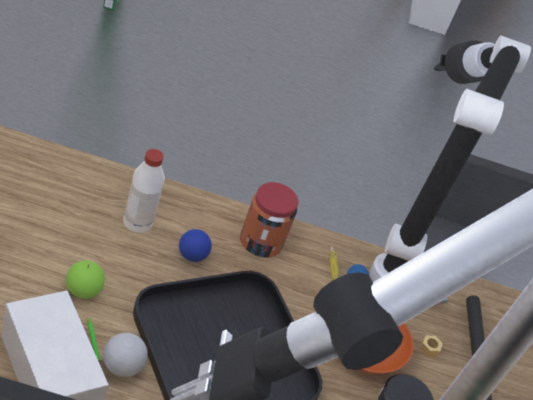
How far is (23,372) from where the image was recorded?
150.5 centimetres

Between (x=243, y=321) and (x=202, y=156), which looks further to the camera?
(x=202, y=156)

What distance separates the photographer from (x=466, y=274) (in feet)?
3.41

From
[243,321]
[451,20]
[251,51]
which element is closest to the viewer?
[243,321]

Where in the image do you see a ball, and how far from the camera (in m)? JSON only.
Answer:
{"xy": [195, 245], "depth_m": 1.752}

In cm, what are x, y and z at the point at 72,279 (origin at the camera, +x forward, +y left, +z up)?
(164.3, 30.6, -12.6)

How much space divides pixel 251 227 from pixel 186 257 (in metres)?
0.13

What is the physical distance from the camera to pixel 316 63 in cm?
372.1

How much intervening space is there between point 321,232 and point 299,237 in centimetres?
4.8

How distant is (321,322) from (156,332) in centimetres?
68.4

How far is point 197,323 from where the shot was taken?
5.570 feet

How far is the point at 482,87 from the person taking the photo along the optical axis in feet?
5.38

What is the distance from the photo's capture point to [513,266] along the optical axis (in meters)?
3.25

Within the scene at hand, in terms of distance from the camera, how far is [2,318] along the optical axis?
1611 millimetres

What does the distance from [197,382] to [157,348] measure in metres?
0.53

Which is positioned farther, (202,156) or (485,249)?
(202,156)

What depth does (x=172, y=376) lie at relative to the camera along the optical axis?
1.61 meters

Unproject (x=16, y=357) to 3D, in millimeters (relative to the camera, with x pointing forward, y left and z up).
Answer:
(1528, 368, -231)
